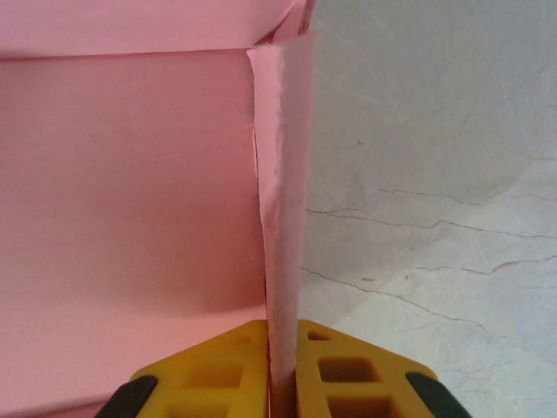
### If you measured straight from the surface at (x=143, y=237) to the surface at (x=50, y=16) with a ruler, what would you get (inches)? Just the number.
2.0

### What's the range from the camera to the surface at (x=251, y=63) (inches)? Just the number.
3.0

### Camera distance of the surface at (x=542, y=41) (inches)? Just the number.
3.6

